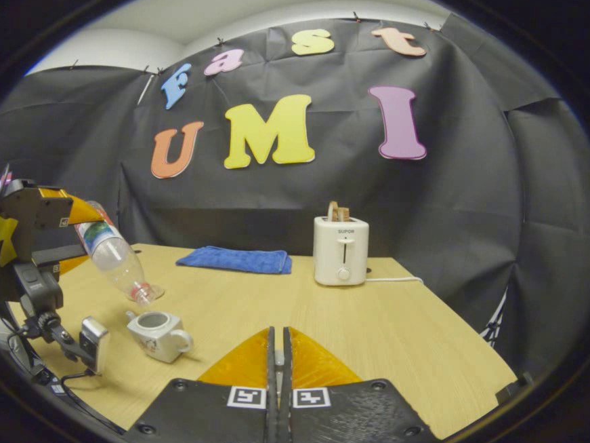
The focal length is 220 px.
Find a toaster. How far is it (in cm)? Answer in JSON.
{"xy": [340, 250], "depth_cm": 46.5}
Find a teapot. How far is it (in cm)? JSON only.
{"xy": [158, 335], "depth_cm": 18.6}
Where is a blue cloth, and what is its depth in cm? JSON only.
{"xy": [234, 260], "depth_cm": 64.3}
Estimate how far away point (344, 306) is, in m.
0.384
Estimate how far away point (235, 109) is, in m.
0.738
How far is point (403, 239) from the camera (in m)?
0.628
